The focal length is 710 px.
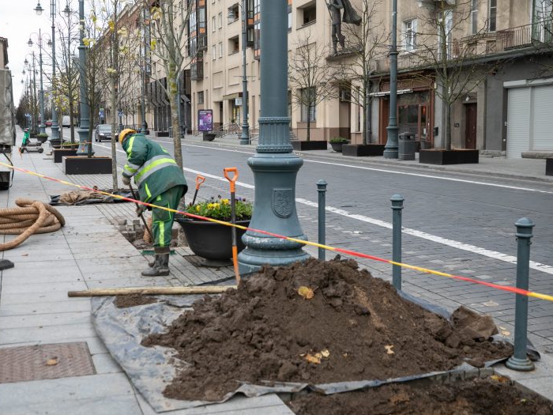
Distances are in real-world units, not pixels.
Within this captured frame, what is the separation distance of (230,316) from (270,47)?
2600 millimetres

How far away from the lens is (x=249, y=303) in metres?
5.01

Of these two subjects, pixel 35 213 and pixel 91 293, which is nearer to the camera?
pixel 91 293

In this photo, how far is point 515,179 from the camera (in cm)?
2032

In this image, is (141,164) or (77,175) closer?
(141,164)

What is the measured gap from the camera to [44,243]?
9697 millimetres

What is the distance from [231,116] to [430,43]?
31.6 meters

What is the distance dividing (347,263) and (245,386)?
1586 mm

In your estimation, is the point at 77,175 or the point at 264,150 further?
the point at 77,175

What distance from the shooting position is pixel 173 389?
4.19 meters

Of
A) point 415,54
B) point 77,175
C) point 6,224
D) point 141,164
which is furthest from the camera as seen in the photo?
point 415,54

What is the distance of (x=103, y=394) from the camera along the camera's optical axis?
13.8 ft

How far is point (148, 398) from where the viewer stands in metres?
4.09

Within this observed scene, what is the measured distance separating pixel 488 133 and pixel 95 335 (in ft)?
95.3

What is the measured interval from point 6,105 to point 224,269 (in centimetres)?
1284

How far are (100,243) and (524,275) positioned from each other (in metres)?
6.48

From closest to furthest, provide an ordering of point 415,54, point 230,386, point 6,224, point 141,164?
point 230,386 → point 141,164 → point 6,224 → point 415,54

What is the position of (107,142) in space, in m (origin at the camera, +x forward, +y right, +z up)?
(57.19, -13.67, 5.25)

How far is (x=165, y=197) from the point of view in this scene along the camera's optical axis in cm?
788

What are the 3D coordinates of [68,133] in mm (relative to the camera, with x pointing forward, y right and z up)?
(75605, -22354, 7977)

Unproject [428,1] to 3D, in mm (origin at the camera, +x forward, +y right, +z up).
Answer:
(36189, 7657, 10354)

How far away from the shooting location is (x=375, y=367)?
448 centimetres

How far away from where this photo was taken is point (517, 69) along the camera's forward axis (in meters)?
30.0
